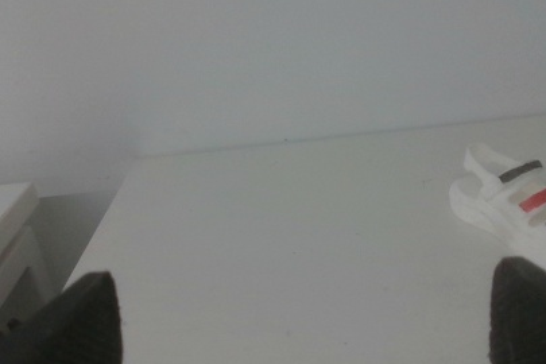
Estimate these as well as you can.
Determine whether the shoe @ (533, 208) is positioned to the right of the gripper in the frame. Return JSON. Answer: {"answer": true}
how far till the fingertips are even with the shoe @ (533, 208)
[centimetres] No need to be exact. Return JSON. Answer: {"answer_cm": 27}
